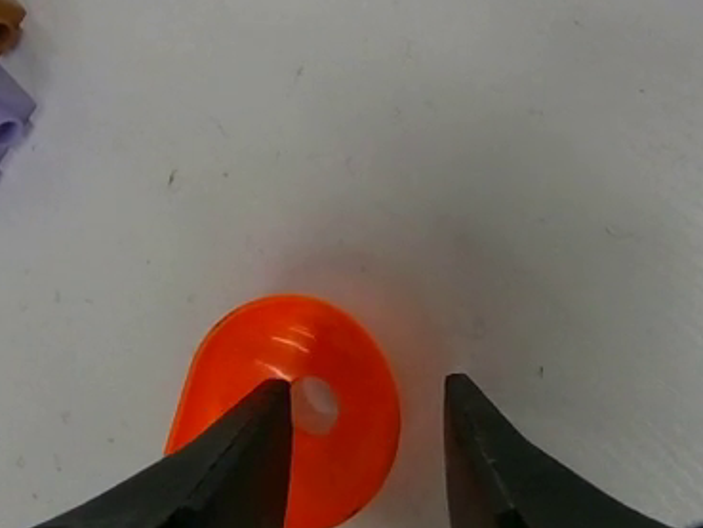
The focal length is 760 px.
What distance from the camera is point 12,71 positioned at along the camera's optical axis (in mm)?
203

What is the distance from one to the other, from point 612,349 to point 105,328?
4.74 inches

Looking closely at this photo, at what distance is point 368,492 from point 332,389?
2.1 cm

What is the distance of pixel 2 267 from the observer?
20.2 centimetres

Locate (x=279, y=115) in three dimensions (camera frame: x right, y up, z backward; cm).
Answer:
(-1.6, 3.3, -17.3)

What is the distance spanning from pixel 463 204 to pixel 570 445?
0.053 metres

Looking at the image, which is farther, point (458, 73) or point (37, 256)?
point (37, 256)

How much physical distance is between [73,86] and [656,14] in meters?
0.139

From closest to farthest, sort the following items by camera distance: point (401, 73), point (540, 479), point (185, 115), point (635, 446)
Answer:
1. point (540, 479)
2. point (635, 446)
3. point (401, 73)
4. point (185, 115)

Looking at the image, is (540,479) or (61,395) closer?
(540,479)

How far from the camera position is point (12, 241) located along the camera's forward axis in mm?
201

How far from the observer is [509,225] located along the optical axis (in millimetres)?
152

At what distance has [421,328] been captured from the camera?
158mm

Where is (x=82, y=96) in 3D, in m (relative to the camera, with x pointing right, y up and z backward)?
(-0.067, 0.042, -0.194)

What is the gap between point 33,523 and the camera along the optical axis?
0.195m

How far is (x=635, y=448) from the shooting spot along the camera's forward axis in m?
0.140

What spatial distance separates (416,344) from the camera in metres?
0.158

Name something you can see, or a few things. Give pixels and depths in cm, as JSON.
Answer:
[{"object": "translucent orange round lego", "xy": [353, 433], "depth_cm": 14.9}]
